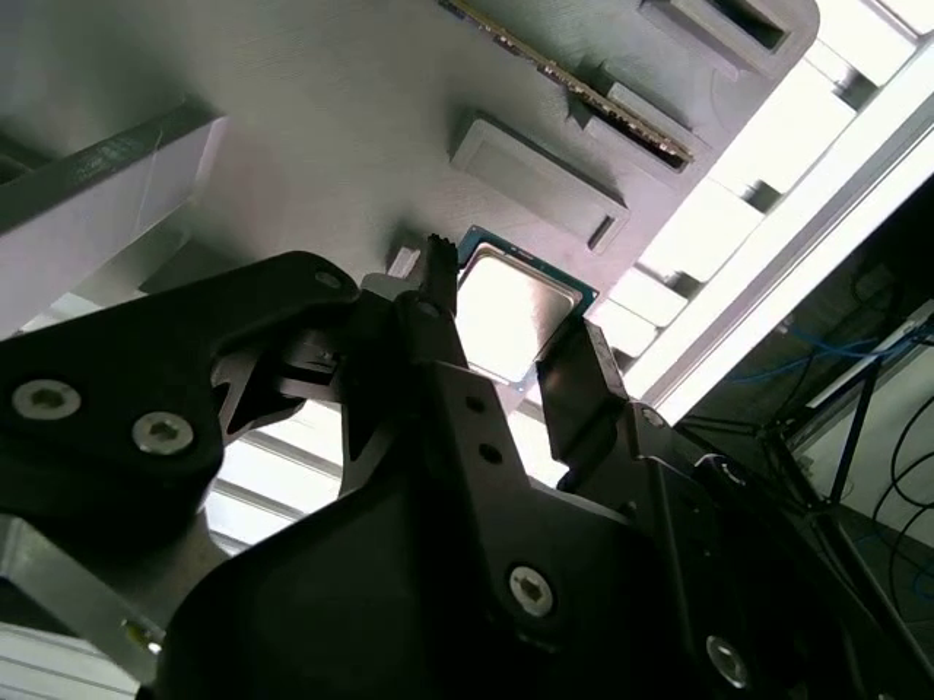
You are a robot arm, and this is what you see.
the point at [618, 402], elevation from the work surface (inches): 3.6
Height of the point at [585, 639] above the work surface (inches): 6.1
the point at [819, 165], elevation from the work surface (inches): 0.0
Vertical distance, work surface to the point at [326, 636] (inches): 6.3
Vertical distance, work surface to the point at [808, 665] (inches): 5.9
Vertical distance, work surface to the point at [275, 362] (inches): 4.1
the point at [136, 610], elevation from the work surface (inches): 6.2
